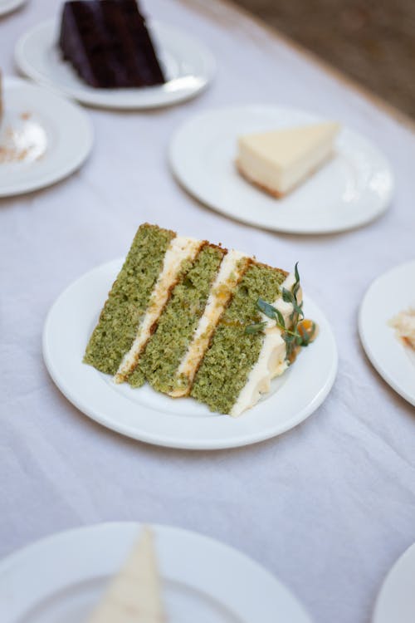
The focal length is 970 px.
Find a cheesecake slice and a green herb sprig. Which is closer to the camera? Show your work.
Cheesecake slice: at (285, 155), depth: about 75.7 cm
Green herb sprig: at (295, 319), depth: about 58.1 cm
Comparison: 58.1 < 75.7
Closer: green herb sprig
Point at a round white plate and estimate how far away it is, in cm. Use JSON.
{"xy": [163, 409], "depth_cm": 55.5}
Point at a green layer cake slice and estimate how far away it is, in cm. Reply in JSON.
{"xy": [197, 321], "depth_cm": 59.0}
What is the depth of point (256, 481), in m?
0.539
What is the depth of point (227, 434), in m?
0.534
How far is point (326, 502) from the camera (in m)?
0.536
